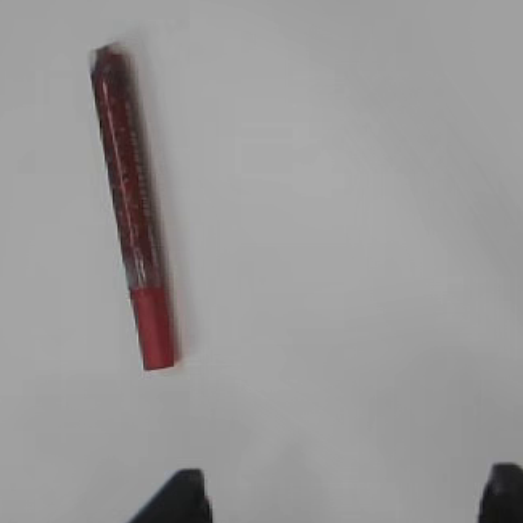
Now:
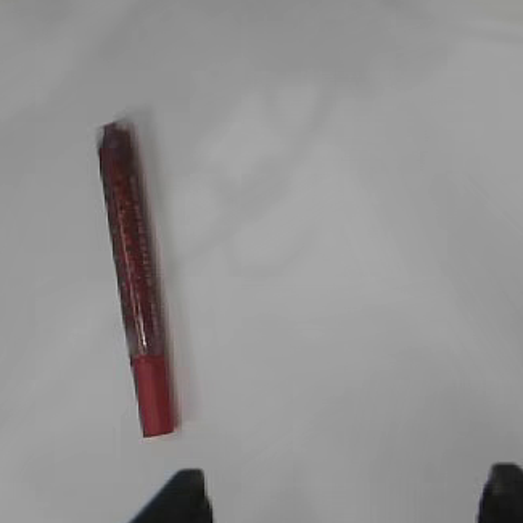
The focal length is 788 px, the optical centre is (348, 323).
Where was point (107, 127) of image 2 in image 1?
[100, 51]
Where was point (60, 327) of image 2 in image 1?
[57, 259]
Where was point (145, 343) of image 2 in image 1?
[144, 275]
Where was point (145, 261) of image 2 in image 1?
[142, 190]
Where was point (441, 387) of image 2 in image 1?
[448, 318]
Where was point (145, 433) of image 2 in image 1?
[146, 366]
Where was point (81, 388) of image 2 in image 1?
[80, 322]
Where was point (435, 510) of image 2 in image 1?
[440, 443]
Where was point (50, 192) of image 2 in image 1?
[43, 119]
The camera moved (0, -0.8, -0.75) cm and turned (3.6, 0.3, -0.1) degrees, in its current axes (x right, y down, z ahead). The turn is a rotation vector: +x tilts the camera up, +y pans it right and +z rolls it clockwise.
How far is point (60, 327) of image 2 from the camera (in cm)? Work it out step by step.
Same point in image 1: (57, 259)
Lens distortion: small
Corrected for the turn = (57, 259) rotated by (-3.6, -0.3, 0.1) degrees = (53, 308)
Parallax in y = 308 - 327 = -19 px
Pixels from centre = 308 - 323 = -15 px
Depth = (focal length * move down - pixels from centre * move ahead) / parallax = (788 * (-0.8) - (-15) * (-0.75)) / (-19) = (-630.4 - 11.25) / (-19) = -641.65 / (-19) = 33.8 cm
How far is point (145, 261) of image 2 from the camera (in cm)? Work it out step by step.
Same point in image 1: (142, 190)
Lens distortion: small
Corrected for the turn = (142, 190) rotated by (-3.6, -0.3, 0.1) degrees = (140, 240)
Parallax in y = 240 - 261 = -21 px
Pixels from centre = 240 - 323 = -83 px
Depth = (focal length * move down - pixels from centre * move ahead) / parallax = (788 * (-0.8) - (-83) * (-0.75)) / (-21) = (-630.4 - 62.25) / (-21) = -692.65 / (-21) = 33.0 cm
